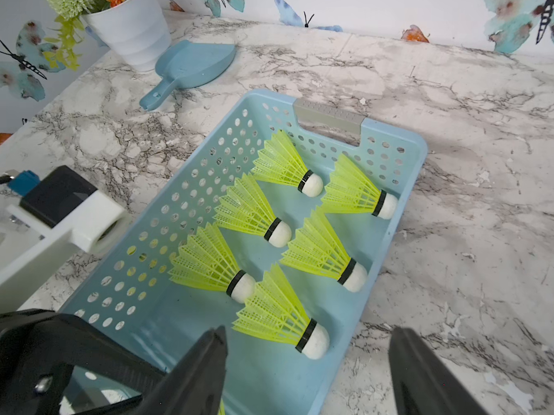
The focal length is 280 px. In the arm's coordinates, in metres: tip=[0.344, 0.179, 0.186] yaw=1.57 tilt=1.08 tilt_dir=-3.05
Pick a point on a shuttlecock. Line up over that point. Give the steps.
Shuttlecock: pixel (271, 319)
Going straight down, the gripper lands at: (335, 378)
Gap right in the picture ~ -0.053 m
Gap up in the picture ~ 0.041 m
Picture right, in the arm's axes = (cos(yaw), sin(yaw)) = (cos(1.57), sin(1.57)) = (0.001, 1.000)
Picture up, in the arm's axes = (-sin(yaw), cos(yaw)) = (-1.000, 0.001)
Move = gap right * picture right + gap up * picture up = -0.053 * (0.001, 1.000) + 0.041 * (-1.000, 0.001) = (-0.041, -0.053) m
New position = tip + move = (0.344, 0.179) + (-0.041, -0.053) = (0.303, 0.126) m
Distance to move = sqrt((-0.041)**2 + (-0.053)**2) = 0.067 m
Already lined up (within 0.02 m)? 0.067 >= 0.02, so no
